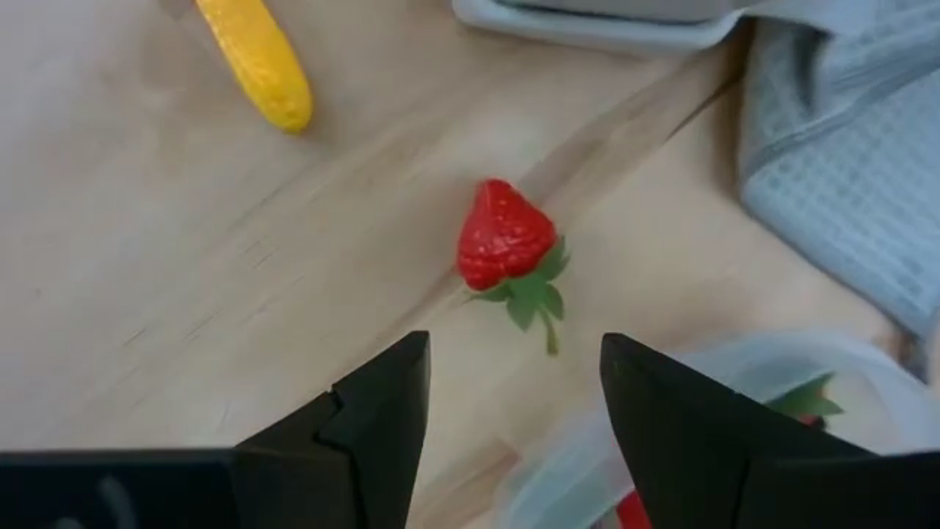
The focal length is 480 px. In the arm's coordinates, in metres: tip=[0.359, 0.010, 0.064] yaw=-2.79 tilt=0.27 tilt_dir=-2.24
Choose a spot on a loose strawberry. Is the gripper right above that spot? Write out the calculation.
Loose strawberry: at (504, 234)
Going straight down, the gripper lands at: (462, 288)
Error right in the image ≈ 0.006 m
Error up in the image ≈ 0.023 m
Image right, in the arm's axes = (cos(yaw), sin(yaw)) = (cos(-2.79), sin(-2.79)) = (-0.939, -0.344)
Image up, in the arm's axes = (-sin(yaw), cos(yaw)) = (0.344, -0.939)
Move = error right × image right + error up × image up = 0.006 × (-0.939, -0.344) + 0.023 × (0.344, -0.939) = (0.002, -0.024) m
Target = tip + move = (0.359, 0.010) + (0.002, -0.024) = (0.361, -0.014) m
Length of the move = √(0.002² + (-0.024)²) = 0.024 m
Lined up (within 0.02 m)? 0.024 ≥ 0.02, so no
